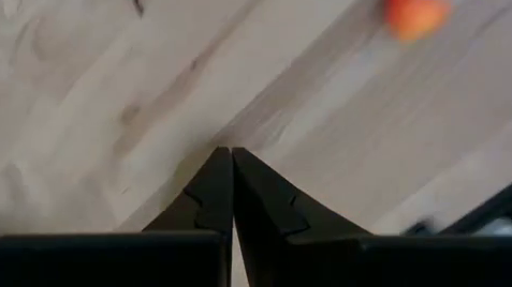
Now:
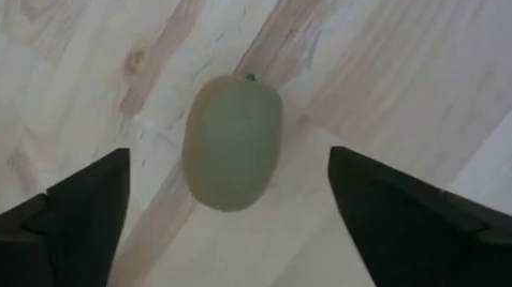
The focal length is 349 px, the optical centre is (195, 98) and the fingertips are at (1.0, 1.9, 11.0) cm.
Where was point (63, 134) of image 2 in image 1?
[57, 159]
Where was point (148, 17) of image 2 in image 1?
[150, 81]
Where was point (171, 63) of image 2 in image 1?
[162, 122]
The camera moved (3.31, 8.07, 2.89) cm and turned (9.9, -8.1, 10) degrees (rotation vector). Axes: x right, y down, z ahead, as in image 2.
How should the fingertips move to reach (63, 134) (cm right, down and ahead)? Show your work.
Same point in image 1: (57, 159)
Lens distortion: small
With the camera's turn undone = (57, 159) rotated by (-9.9, 8.1, -10) degrees = (124, 239)
Parallax in y = 239 - 134 = 105 px
Pixels from centre = 239 - 98 = 141 px
Depth = (focal length * move down - pixels from centre * move ahead) / parallax = (349 * 8.07 - 141 * 2.89) / 105 = (2816.43 - 407.49) / 105 = 2408.94 / 105 = 22.9 cm
Right of the camera = (x - centre x) * depth / focal length = (63 - 195) * 22.9 / 349 = -8.7 cm
Down from the camera = (y - centre y) * depth / focal length = (134 - 98) * 22.9 / 349 = 2.4 cm
Offset = (right, down, depth) - fingertips = (-8.7, 2.4, 22.9) - (1.0, 1.9, 11.0) = (-9.7, 0.5, 11.9) cm
If I closed now, would that point be between the fingertips? no
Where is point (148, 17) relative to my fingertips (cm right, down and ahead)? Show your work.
Same point in image 1: (150, 81)
Lens distortion: small
With the camera's turn undone = (150, 81) rotated by (-9.9, 8.1, -10) degrees = (202, 145)
Parallax in y = 145 - 17 = 128 px
Pixels from centre = 145 - 98 = 47 px
Depth = (focal length * move down - pixels from centre * move ahead) / parallax = (349 * 8.07 - 47 * 2.89) / 128 = (2816.43 - 135.83) / 128 = 2680.6 / 128 = 20.9 cm
Right of the camera = (x - centre x) * depth / focal length = (148 - 195) * 20.9 / 349 = -2.8 cm
Down from the camera = (y - centre y) * depth / focal length = (17 - 98) * 20.9 / 349 = -4.9 cm
Offset = (right, down, depth) - fingertips = (-2.8, -4.9, 20.9) - (1.0, 1.9, 11.0) = (-3.8, -6.8, 9.9) cm
If I closed now, would that point be between the fingertips? no
